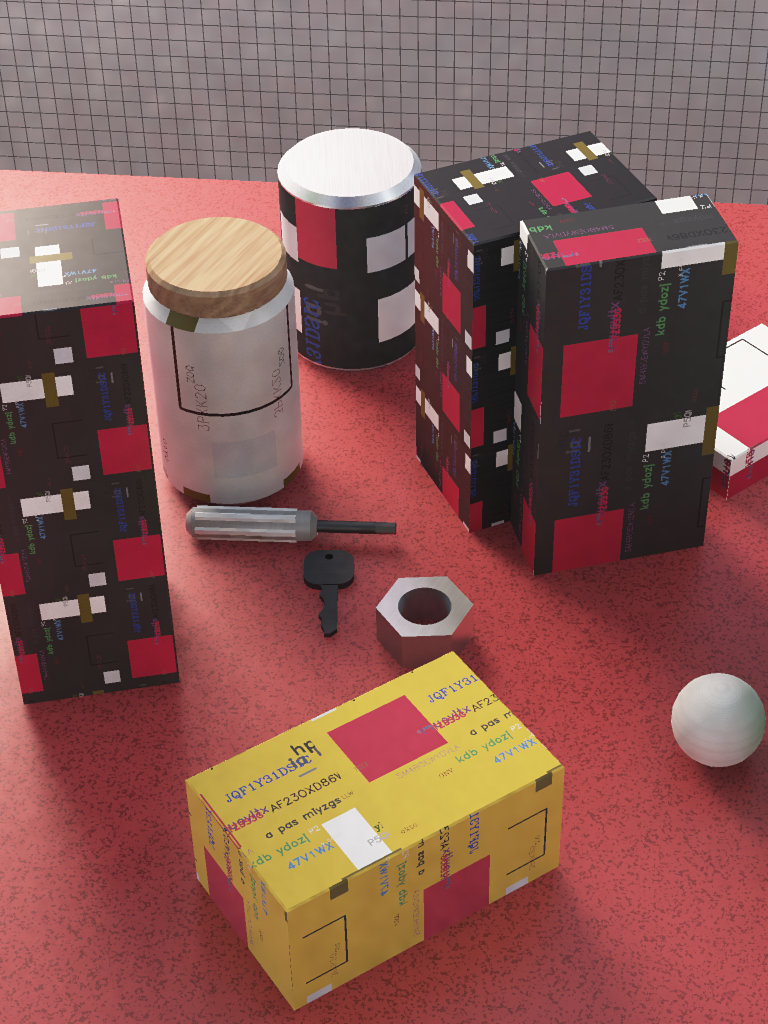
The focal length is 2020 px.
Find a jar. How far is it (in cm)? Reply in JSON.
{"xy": [224, 359], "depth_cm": 93.8}
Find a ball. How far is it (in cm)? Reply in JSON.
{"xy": [718, 720], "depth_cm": 84.4}
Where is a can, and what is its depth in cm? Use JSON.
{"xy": [350, 246], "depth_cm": 102.7}
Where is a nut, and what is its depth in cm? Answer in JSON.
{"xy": [421, 606], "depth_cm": 93.5}
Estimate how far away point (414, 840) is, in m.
0.763
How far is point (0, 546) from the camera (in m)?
0.841
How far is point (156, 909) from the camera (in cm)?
81.8
